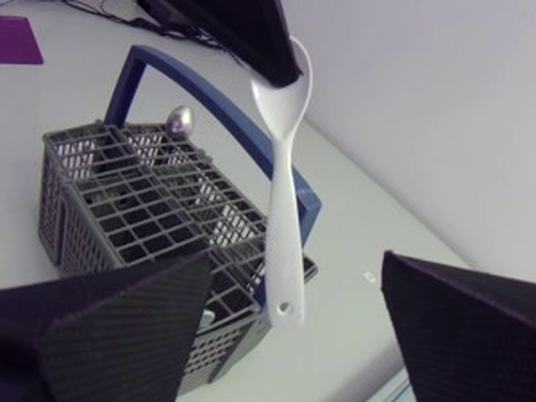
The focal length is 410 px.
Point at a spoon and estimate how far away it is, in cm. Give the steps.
Location: (279, 102)
Opposite edges: (282, 88), (282, 326)
Span in the image = 326 - 88 = 238 px
Actual span: about 10.8 cm
Distance from the camera = focal length * actual span / span in the image = 410 * 10.8 / 238 = 18.6 cm
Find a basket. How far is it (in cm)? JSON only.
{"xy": [142, 204], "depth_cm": 29.0}
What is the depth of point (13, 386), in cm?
3.4
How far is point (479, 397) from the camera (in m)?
0.060
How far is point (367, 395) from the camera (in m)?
0.366
